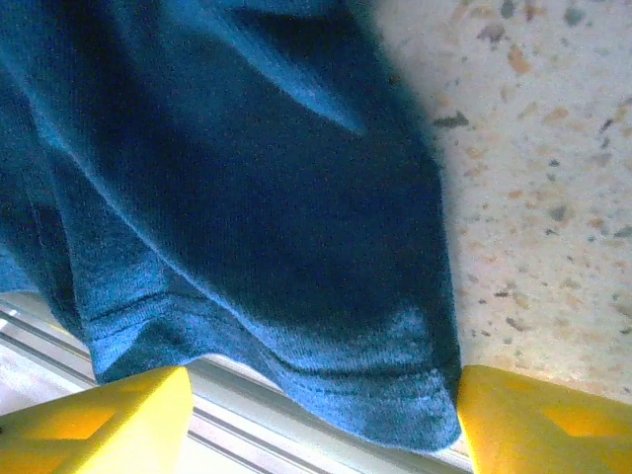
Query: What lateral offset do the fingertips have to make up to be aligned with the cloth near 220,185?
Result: Left by 0.022 meters
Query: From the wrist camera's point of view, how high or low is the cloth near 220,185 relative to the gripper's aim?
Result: Up by 0.047 meters
